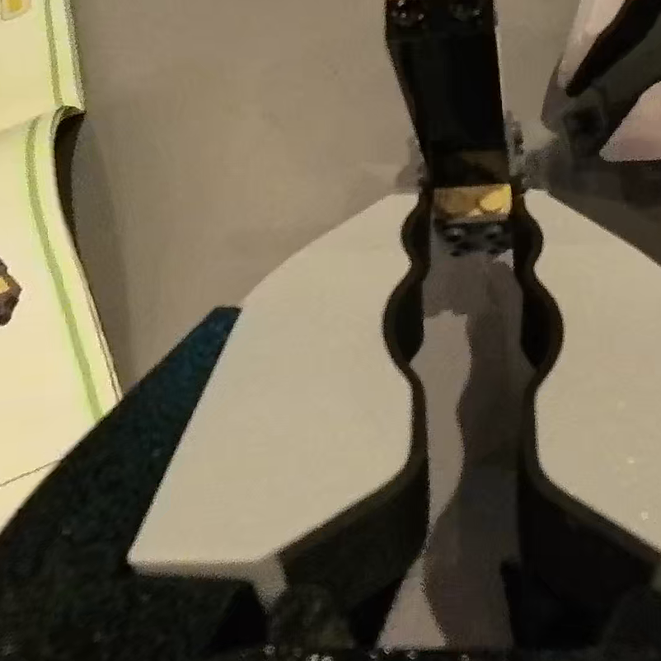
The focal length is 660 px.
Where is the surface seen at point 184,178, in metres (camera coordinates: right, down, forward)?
(-0.039, -0.045, 0.199)

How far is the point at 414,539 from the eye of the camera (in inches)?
3.18

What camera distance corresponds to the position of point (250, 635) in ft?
0.233

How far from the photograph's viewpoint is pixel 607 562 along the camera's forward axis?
2.65 inches

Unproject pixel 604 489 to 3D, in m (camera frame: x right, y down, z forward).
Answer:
(0.029, 0.017, 0.068)

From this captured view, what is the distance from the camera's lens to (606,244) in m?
0.102

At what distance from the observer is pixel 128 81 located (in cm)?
21.8

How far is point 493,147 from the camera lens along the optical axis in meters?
0.114

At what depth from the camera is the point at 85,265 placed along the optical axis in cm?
20.0

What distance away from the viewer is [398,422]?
0.080 meters

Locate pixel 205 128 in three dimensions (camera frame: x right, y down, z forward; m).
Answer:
(-0.035, -0.061, 0.203)

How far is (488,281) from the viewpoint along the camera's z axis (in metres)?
0.159
